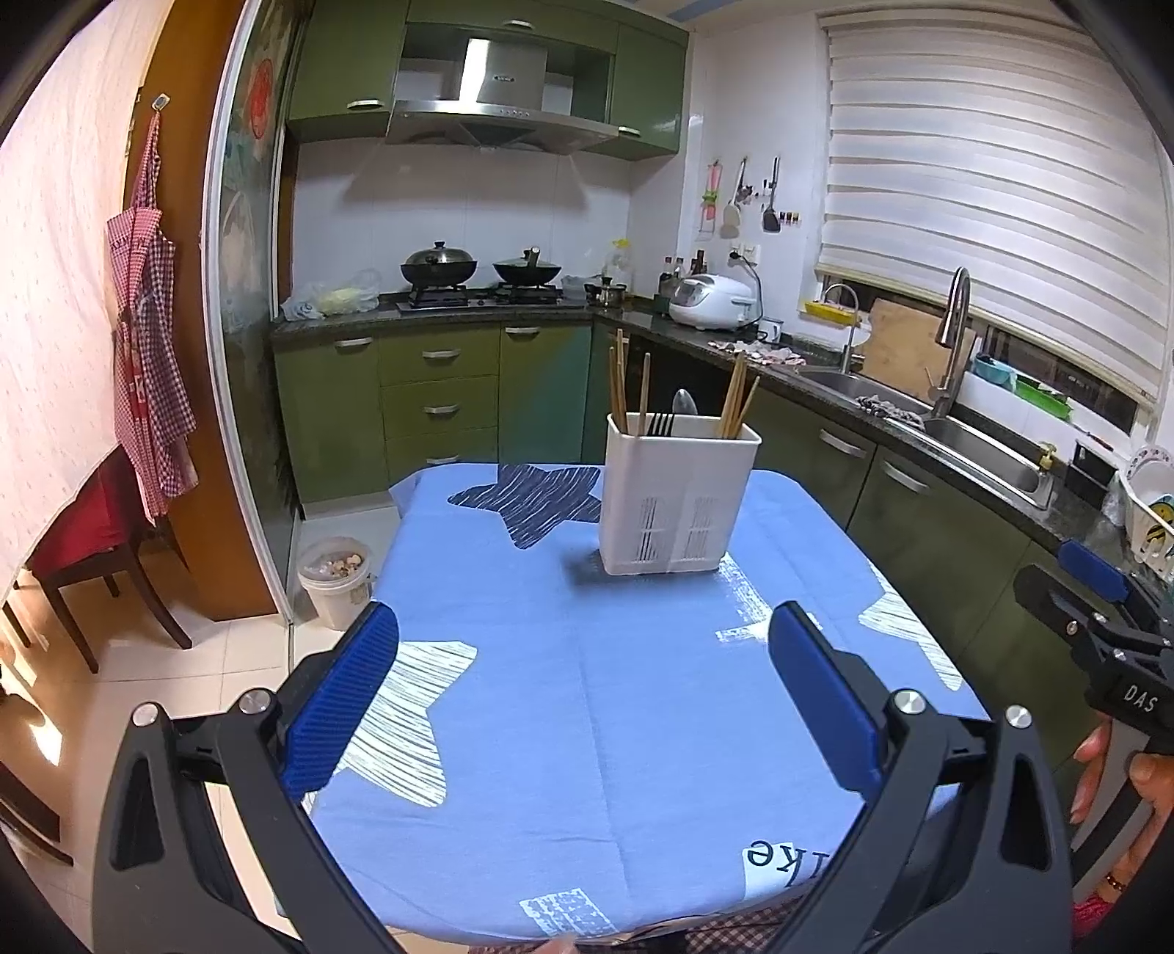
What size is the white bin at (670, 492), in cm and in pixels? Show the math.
True size ≈ 16.2 cm
Opposite edges: (673, 571), (685, 415)
Size in the image = √((685 - 673)² + (571 - 415)²) = 156 px
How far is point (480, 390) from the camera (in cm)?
172.6
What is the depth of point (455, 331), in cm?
156.4
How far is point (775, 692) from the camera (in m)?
0.330
